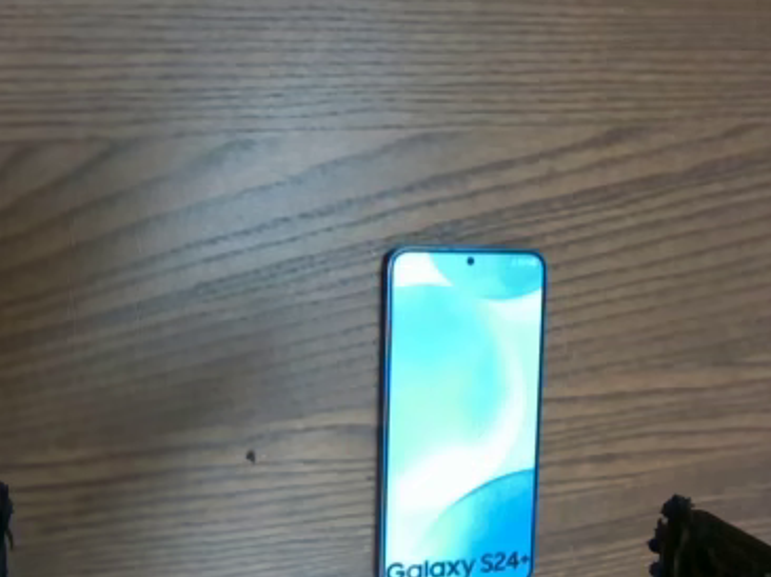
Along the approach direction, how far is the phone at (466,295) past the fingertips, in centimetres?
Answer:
20.1 centimetres
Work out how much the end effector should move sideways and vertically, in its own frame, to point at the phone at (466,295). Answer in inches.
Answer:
Right by 2.2 inches, down by 2.4 inches
